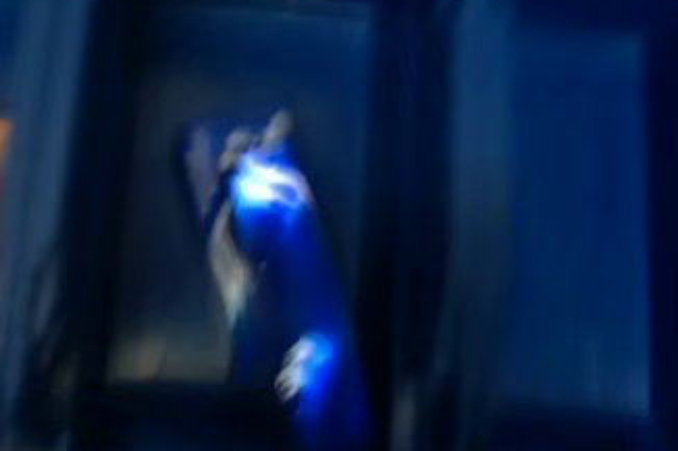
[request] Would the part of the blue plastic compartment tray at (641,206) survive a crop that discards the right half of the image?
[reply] no
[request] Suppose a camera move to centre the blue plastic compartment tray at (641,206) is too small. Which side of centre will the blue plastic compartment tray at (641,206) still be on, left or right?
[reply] right
